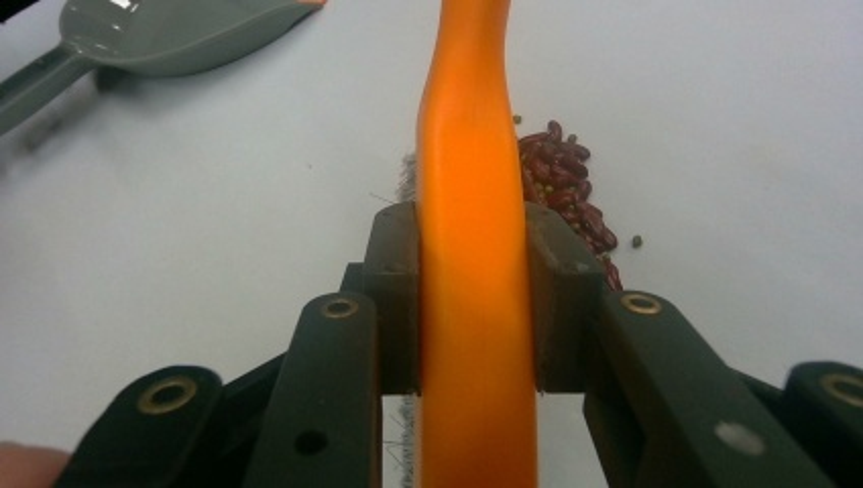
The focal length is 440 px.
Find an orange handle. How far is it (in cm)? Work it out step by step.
Position in the image: (477, 401)
Edge pixels: (422, 243), (524, 243)
Span in the image = 524 - 422 = 102 px
True span ≈ 1.9 cm
Distance from the camera = focal length · true span / span in the image = 440 · 1.9 / 102 = 8.2 cm
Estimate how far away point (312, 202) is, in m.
0.25
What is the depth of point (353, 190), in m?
0.25
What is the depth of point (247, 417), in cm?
6.5
